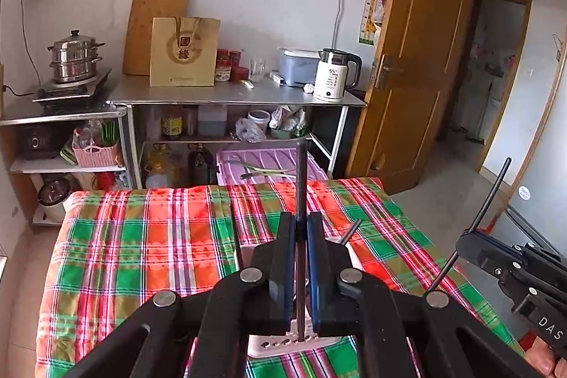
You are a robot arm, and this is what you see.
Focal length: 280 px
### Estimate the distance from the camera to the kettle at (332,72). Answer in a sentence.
The depth is 1.26 m.

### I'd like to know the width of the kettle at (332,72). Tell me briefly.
About 0.21 m across.

